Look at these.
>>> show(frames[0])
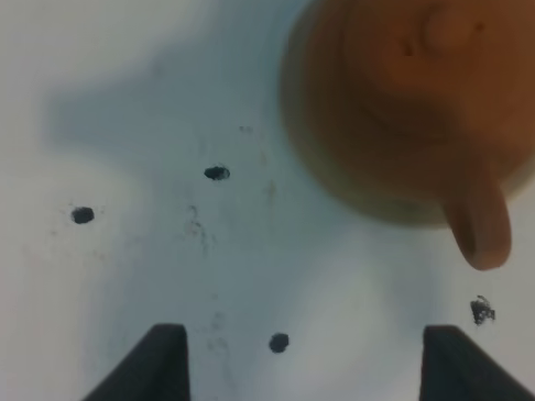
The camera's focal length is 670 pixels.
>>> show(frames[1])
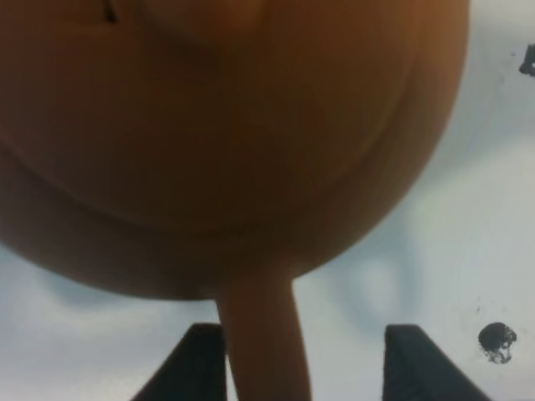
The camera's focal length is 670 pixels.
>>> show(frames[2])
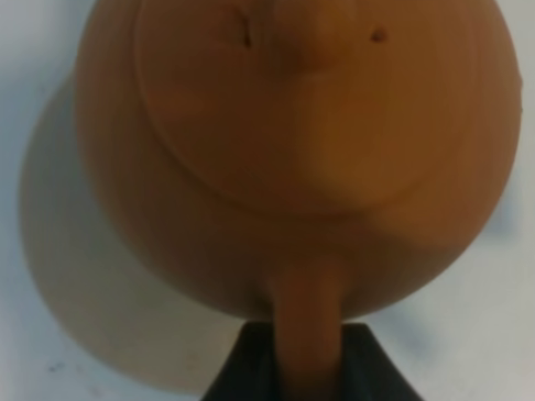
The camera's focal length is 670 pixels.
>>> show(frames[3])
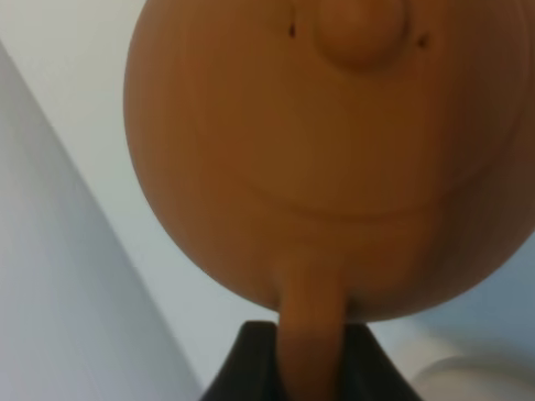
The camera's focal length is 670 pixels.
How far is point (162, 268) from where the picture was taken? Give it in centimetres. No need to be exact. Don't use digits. forty centimetres
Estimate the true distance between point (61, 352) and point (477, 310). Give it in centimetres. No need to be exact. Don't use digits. twenty-nine centimetres
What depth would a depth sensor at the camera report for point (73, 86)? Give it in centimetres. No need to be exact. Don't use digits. forty centimetres
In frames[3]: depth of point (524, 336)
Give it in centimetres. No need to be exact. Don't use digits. twenty-four centimetres
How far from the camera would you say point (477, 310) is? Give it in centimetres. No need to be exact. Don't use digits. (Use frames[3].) twenty-five centimetres
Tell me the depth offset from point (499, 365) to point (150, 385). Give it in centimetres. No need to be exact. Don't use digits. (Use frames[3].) nineteen centimetres
